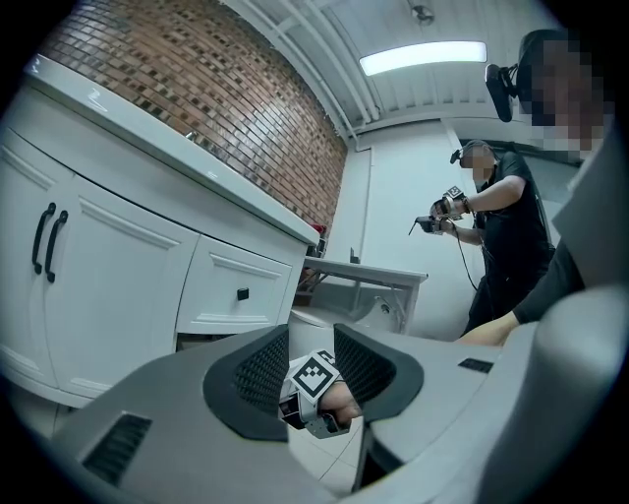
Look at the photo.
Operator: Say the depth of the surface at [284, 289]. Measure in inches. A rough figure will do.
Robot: 19 in
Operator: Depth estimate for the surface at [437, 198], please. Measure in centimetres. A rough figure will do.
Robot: 103 cm
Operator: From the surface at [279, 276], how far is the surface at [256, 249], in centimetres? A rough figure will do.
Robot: 12 cm
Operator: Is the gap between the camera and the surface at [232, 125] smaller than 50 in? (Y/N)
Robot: Y
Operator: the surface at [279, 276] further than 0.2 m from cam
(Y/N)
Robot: Y
